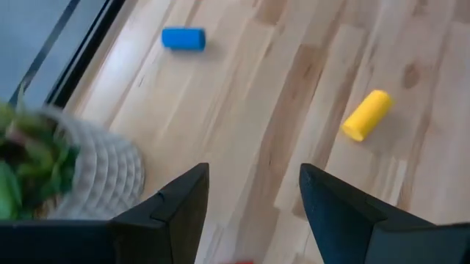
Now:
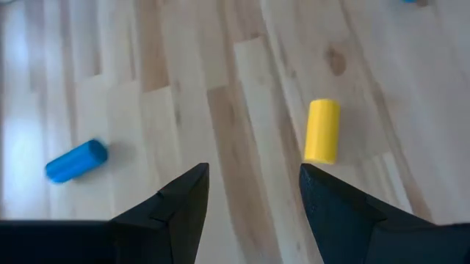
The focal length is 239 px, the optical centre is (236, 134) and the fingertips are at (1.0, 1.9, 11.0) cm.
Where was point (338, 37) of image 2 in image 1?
[424, 60]
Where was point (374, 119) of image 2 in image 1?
[410, 132]
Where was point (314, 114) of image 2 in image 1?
[370, 100]
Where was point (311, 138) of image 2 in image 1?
[356, 114]
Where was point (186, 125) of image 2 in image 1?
[271, 59]
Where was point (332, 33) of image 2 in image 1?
[421, 55]
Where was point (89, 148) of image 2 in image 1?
[199, 33]
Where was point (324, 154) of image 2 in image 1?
[359, 128]
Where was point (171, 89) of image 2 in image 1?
[275, 29]
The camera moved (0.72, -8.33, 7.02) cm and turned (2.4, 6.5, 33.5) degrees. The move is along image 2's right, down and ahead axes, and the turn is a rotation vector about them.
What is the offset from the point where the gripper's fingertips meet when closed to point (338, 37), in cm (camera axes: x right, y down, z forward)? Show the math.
Same point in image 1: (424, 60)
Lens distortion: small
With the camera's turn undone = (424, 60) rotated by (-2.4, -6.5, -33.5) degrees = (321, -2)
Shift in y = -2 - 37 = -39 px
Pixels from centre = -2 - 134 = -136 px
Depth = (focal length · move down - pixels from centre · move ahead) / shift = (239 · (-8.33) - (-136) · 7.02) / (-39) = (-1990.87 - (-954.72)) / (-39) = -1036.15 / (-39) = 26.6 cm
Right of the camera ≈ 11.5 cm
Down from the camera ≈ -11.0 cm
From the fingertips = (right, down, depth) - fingertips = (11.5, -11.0, 26.6) - (1.0, 1.9, 11.0) = (10.5, -12.9, 15.6) cm
Between the fingers? no
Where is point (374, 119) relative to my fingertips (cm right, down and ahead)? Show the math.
Same point in image 1: (410, 132)
Lens distortion: small
With the camera's turn undone = (410, 132) rotated by (-2.4, -6.5, -33.5) degrees = (347, 60)
Shift in y = 60 - 119 = -59 px
Pixels from centre = 60 - 134 = -74 px
Depth = (focal length · move down - pixels from centre · move ahead) / shift = (239 · (-8.33) - (-74) · 7.02) / (-59) = (-1990.87 - (-519.48)) / (-59) = -1471.39 / (-59) = 24.9 cm
Right of the camera = (x - centre x) · depth / focal length = (374 - 236) · 24.9 / 239 = 14.4 cm
Down from the camera = (y - centre y) · depth / focal length = (119 - 134) · 24.9 / 239 = -1.6 cm
From the fingertips = (right, down, depth) - fingertips = (14.4, -1.6, 24.9) - (1.0, 1.9, 11.0) = (13.4, -3.5, 13.9) cm
Between the fingers? no
